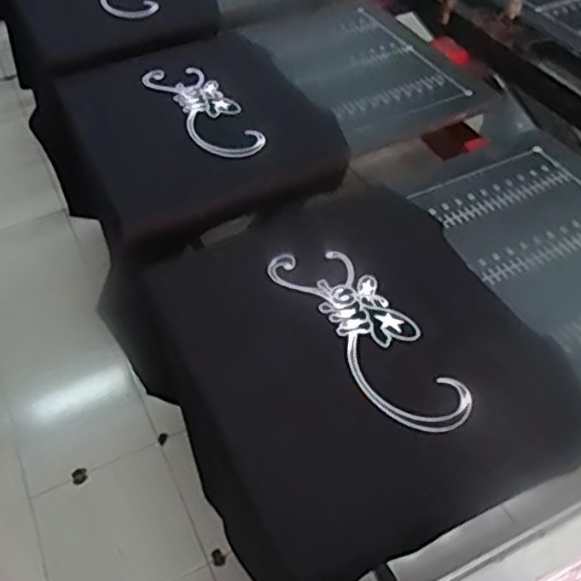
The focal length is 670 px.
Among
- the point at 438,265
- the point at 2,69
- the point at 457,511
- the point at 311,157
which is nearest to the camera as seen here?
the point at 457,511

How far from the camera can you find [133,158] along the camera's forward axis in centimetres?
123.8

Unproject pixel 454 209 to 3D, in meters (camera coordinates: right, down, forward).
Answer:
(0.205, -0.102, 0.841)

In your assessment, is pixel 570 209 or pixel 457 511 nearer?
pixel 457 511

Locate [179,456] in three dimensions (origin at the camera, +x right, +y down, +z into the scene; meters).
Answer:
(-0.244, 0.364, 1.491)

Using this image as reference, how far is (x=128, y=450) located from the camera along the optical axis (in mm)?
1491

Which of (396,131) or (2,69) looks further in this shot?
(2,69)

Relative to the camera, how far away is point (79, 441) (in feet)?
4.904

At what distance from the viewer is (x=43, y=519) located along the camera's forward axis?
139.7cm

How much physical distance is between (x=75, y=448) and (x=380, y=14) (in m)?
1.095

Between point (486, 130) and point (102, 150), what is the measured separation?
2.213 feet

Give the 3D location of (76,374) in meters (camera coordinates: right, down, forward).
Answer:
(-0.519, 0.202, 1.628)

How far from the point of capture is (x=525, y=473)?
0.633 meters

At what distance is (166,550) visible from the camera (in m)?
1.383

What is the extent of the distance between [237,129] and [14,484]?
3.106 feet

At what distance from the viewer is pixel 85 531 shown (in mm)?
1396

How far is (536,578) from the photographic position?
0.538m

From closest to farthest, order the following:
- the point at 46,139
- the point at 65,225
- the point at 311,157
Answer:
the point at 311,157 → the point at 46,139 → the point at 65,225

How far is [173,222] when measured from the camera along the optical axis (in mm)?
855

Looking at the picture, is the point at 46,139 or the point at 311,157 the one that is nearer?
the point at 311,157

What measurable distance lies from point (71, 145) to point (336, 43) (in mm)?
505

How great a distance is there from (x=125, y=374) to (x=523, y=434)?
116.8cm

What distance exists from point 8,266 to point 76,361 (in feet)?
1.284
